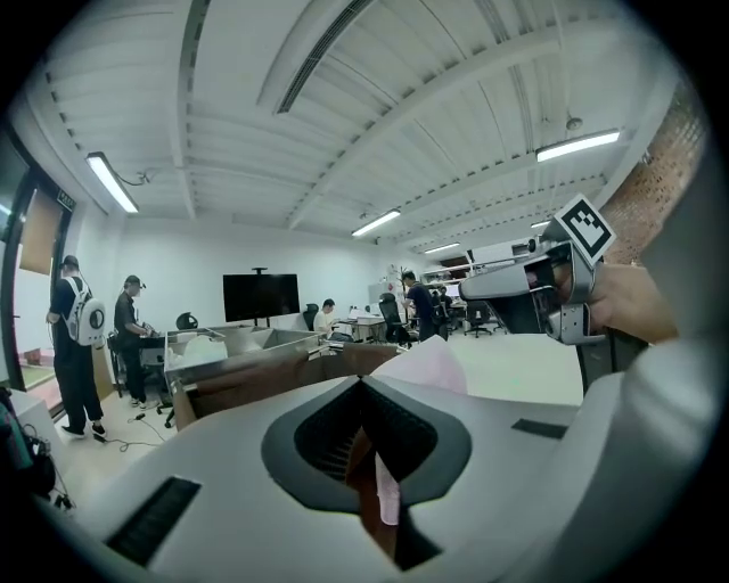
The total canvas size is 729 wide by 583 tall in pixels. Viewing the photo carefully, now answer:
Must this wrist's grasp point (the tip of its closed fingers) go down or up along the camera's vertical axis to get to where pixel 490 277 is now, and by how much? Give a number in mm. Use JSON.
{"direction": "up", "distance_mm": 65}

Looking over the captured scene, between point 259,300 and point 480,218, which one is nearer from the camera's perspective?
point 259,300

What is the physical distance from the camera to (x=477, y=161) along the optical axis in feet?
6.06

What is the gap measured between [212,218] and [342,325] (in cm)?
339.5

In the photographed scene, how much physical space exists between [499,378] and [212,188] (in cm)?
470.6

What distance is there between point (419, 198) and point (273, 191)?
253.4cm

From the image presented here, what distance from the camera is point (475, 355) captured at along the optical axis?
8.252 ft

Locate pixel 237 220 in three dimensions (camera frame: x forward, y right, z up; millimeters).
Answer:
(2668, -2281, 1251)

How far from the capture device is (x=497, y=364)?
2014mm

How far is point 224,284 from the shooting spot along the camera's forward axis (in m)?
2.15

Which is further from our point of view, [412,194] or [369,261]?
[369,261]

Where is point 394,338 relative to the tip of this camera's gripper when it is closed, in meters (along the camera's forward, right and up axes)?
(2.532, 0.532, -0.762)

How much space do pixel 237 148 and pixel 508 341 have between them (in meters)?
5.28

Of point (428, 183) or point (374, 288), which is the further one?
point (374, 288)

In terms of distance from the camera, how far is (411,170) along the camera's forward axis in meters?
2.15

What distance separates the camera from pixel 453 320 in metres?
4.39

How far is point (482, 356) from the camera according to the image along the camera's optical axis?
94.60 inches

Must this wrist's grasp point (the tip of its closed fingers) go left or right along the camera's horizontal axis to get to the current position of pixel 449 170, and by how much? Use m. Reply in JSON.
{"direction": "right", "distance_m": 1.319}

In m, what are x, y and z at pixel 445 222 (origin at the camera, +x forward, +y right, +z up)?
(4.005, 2.193, 1.679)

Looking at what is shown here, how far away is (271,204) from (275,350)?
308.1 centimetres

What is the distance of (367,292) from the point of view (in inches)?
180.72

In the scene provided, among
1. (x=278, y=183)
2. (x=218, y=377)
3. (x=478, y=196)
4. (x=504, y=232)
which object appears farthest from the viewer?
(x=504, y=232)

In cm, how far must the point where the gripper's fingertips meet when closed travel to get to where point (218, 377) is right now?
33.8

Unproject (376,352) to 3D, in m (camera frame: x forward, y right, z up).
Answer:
(0.427, 0.041, -0.168)

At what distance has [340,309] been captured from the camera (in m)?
3.98

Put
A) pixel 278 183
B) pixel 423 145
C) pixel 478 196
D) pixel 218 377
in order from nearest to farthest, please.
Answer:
1. pixel 218 377
2. pixel 423 145
3. pixel 278 183
4. pixel 478 196

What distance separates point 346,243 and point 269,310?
8.335 ft
